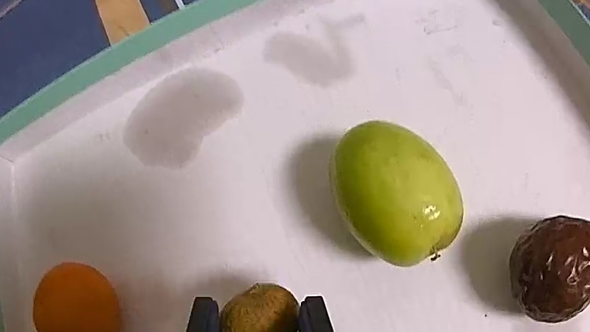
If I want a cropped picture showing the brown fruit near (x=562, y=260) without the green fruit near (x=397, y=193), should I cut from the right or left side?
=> left
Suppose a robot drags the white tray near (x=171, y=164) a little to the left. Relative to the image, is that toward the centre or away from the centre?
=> away from the centre
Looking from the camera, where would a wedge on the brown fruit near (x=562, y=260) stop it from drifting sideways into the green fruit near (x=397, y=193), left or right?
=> left
